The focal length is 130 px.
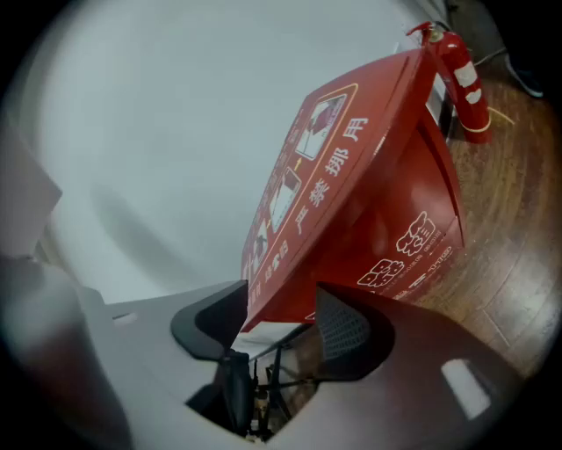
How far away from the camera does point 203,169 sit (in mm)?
249

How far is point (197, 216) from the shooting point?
12.22 inches

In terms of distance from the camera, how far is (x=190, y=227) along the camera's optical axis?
12.86 inches

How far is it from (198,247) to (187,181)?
0.21m

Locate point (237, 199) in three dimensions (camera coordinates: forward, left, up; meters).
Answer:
(0.302, 0.104, 0.056)

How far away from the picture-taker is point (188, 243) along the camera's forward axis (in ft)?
1.17

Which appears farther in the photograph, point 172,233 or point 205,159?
point 172,233

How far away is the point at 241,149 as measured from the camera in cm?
24.2

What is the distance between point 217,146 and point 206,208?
0.15m

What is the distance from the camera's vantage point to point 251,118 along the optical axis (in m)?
0.21

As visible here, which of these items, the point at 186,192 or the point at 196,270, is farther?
the point at 196,270

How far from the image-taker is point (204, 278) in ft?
1.49

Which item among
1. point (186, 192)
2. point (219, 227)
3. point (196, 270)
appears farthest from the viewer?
point (196, 270)

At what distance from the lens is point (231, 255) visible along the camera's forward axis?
1.333 feet

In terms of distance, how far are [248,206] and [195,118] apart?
8.78 inches

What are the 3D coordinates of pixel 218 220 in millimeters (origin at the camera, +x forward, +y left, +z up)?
(325, 164, 7)

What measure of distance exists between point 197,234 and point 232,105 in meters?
0.33
